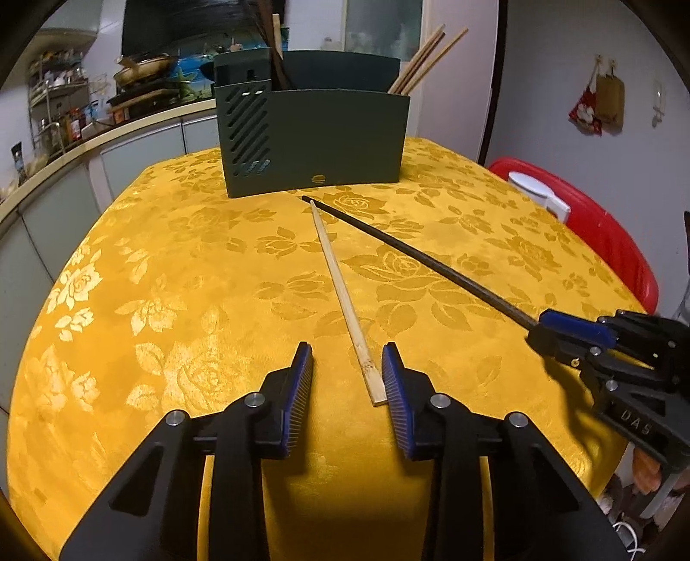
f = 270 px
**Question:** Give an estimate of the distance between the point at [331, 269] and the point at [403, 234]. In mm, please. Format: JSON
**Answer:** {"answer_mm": 78}

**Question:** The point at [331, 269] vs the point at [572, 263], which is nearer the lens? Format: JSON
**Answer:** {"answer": "point at [331, 269]"}

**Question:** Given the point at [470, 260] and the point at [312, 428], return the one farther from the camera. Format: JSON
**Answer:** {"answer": "point at [470, 260]"}

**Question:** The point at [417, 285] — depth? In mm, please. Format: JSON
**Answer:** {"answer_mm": 175}

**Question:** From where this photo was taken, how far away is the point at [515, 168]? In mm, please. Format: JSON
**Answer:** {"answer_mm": 622}

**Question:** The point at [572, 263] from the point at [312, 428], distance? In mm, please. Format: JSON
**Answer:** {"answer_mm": 306}

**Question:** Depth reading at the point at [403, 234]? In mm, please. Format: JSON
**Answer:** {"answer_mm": 221}

